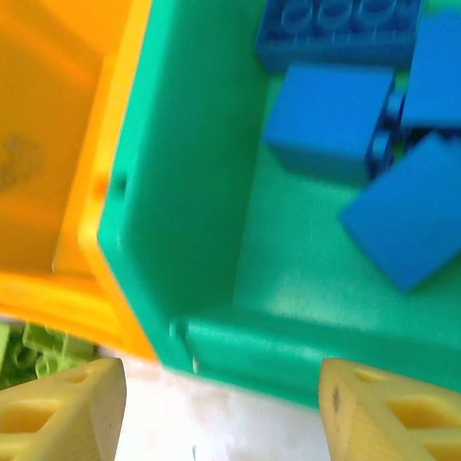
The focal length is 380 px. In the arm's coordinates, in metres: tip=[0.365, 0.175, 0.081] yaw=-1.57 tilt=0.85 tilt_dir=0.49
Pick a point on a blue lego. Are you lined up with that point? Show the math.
Blue lego: at (432, 206)
Where the gripper would land, going straight down: (263, 370)
Error right in the image: about 0.052 m
Error up in the image: about 0.047 m
Image right, in the arm's axes = (cos(yaw), sin(yaw)) = (cos(-1.57), sin(-1.57)) = (0.001, -1.000)
Image up, in the arm's axes = (-sin(yaw), cos(yaw)) = (1.000, 0.001)
Move = error right * image right + error up * image up = 0.052 * (0.001, -1.000) + 0.047 * (1.000, 0.001) = (0.047, -0.052) m
Target = tip + move = (0.365, 0.175) + (0.047, -0.052) = (0.412, 0.123) m
Length of the move = sqrt(0.047^2 + (-0.052)^2) = 0.070 m
Lined up (within 0.02 m)? 0.070 >= 0.02, so no
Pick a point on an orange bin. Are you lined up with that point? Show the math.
Orange bin: at (15, 156)
Where the gripper would land, going straight down: (263, 370)
Error right in the image: about -0.137 m
Error up in the image: about 0.104 m
Image right, in the arm's axes = (cos(yaw), sin(yaw)) = (cos(-1.57), sin(-1.57)) = (0.001, -1.000)
Image up, in the arm's axes = (-sin(yaw), cos(yaw)) = (1.000, 0.001)
Move = error right * image right + error up * image up = -0.137 * (0.001, -1.000) + 0.104 * (1.000, 0.001) = (0.104, 0.137) m
Target = tip + move = (0.365, 0.175) + (0.104, 0.137) = (0.469, 0.312) m
Length of the move = sqrt(0.104^2 + 0.137^2) = 0.172 m
Lined up (within 0.02 m)? 0.172 >= 0.02, so no
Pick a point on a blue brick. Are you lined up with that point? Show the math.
Blue brick: at (326, 132)
Where the gripper would land, going straight down: (263, 370)
Error right in the image: about 0.023 m
Error up in the image: about 0.079 m
Image right, in the arm's axes = (cos(yaw), sin(yaw)) = (cos(-1.57), sin(-1.57)) = (0.001, -1.000)
Image up, in the arm's axes = (-sin(yaw), cos(yaw)) = (1.000, 0.001)
Move = error right * image right + error up * image up = 0.023 * (0.001, -1.000) + 0.079 * (1.000, 0.001) = (0.079, -0.023) m
Target = tip + move = (0.365, 0.175) + (0.079, -0.023) = (0.444, 0.152) m
Length of the move = sqrt(0.079^2 + (-0.023)^2) = 0.082 m
Lined up (within 0.02 m)? 0.082 >= 0.02, so no
